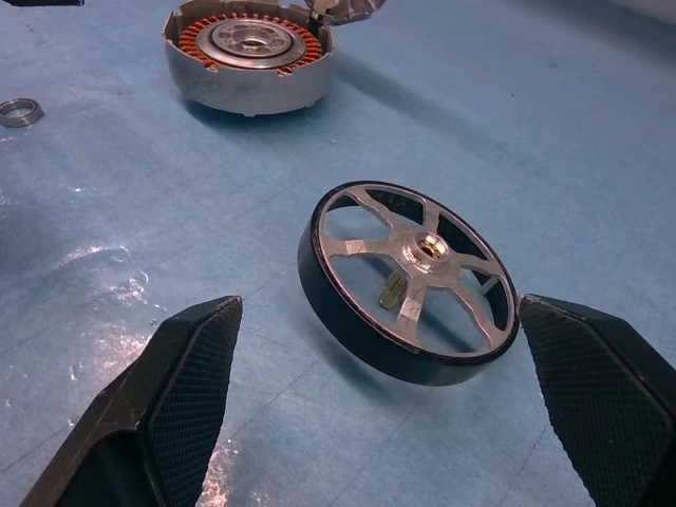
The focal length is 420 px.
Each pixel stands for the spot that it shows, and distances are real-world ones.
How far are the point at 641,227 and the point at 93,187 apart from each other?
0.298 meters

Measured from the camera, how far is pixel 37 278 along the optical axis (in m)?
0.160

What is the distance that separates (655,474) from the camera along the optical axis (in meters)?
0.062

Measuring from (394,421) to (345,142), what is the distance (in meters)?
0.161

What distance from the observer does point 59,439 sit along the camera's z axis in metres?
0.127

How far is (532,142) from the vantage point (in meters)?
0.283

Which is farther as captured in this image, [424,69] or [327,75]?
[424,69]

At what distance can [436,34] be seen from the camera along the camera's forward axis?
1.219ft

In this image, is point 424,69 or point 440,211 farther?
point 424,69

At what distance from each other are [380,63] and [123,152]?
0.203 m

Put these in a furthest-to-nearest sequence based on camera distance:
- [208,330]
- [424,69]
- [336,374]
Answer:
[424,69] > [336,374] > [208,330]

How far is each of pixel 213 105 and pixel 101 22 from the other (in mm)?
136

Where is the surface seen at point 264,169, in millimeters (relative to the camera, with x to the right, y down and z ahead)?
(-36, -45, 217)

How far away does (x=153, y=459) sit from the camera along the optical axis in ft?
0.201

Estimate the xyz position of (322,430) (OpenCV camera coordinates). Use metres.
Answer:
(-0.004, 0.059, 0.140)

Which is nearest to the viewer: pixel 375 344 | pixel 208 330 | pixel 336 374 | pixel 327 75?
pixel 208 330

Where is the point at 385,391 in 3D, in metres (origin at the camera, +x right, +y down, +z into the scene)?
(0.019, 0.050, 0.151)

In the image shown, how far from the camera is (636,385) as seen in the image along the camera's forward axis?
6.4 cm

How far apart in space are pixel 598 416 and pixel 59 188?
0.712 feet

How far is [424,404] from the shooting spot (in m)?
0.150

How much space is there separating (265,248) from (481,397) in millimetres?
106

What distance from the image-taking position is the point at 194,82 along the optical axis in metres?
0.221
